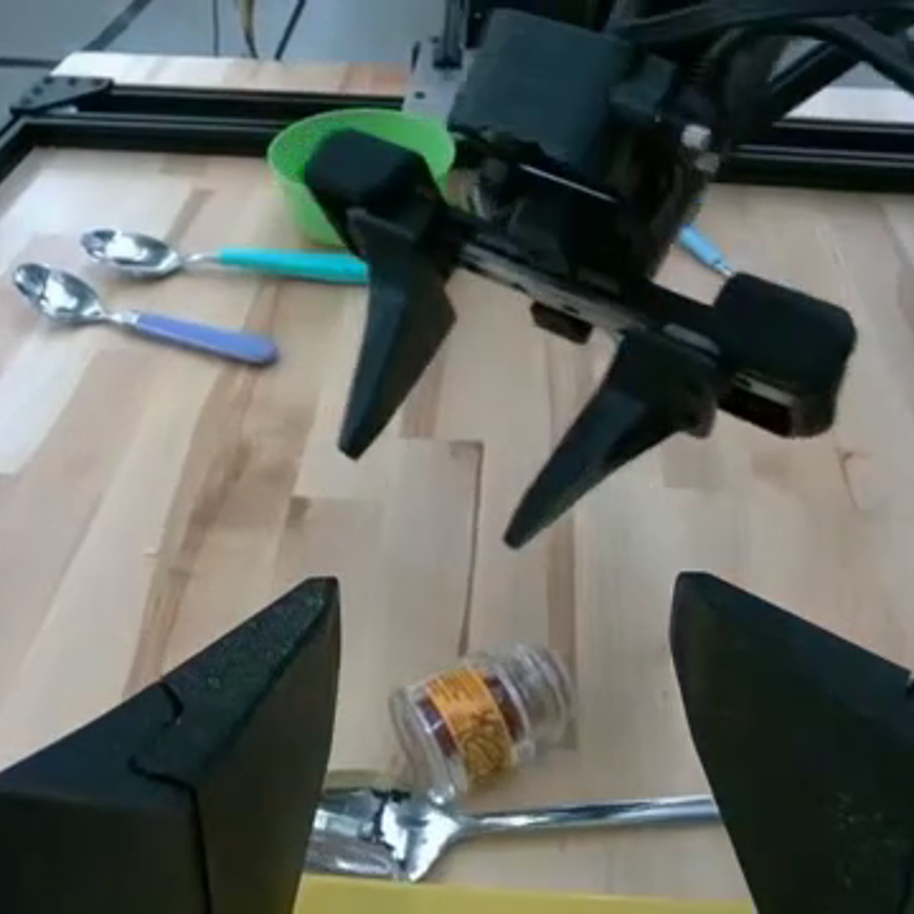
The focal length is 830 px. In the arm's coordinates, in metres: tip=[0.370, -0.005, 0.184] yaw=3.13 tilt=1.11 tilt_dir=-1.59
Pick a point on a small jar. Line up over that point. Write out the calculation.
Small jar: pixel (486, 712)
Going straight down, the gripper lands: below the image
Error right in the image ≈ 0.007 m
Error up in the image ≈ 0.069 m
Image right, in the arm's axes = (cos(yaw), sin(yaw)) = (cos(3.13), sin(3.13)) = (-1.000, 0.012)
Image up, in the arm's axes = (-sin(yaw), cos(yaw)) = (-0.012, -1.000)
Move = error right * image right + error up * image up = 0.007 * (-1.000, 0.012) + 0.069 * (-0.012, -1.000) = (-0.008, -0.069) m
Goal = tip + move = (0.370, -0.005) + (-0.008, -0.069) = (0.362, -0.074) m
Length of the move = sqrt((-0.008)^2 + (-0.069)^2) = 0.069 m
Lined up before moving (within 0.02 m)? 0.069 >= 0.02, so no
